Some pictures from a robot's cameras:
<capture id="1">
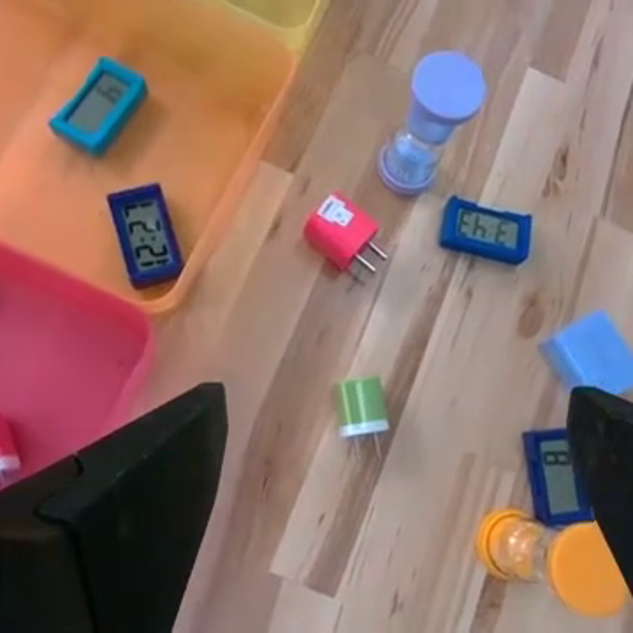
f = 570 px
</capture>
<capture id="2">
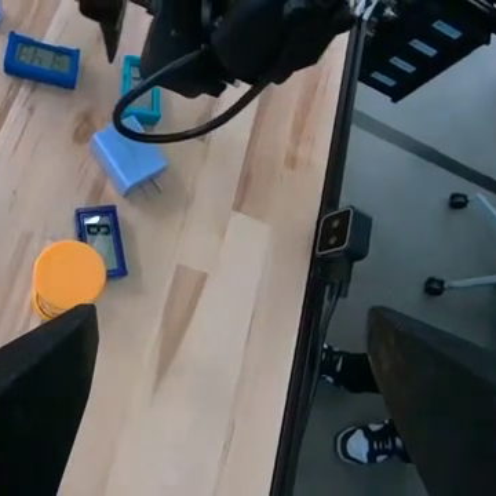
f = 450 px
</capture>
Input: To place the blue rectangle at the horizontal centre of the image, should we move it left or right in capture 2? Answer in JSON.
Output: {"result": "right"}
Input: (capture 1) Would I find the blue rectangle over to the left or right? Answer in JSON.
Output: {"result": "left"}
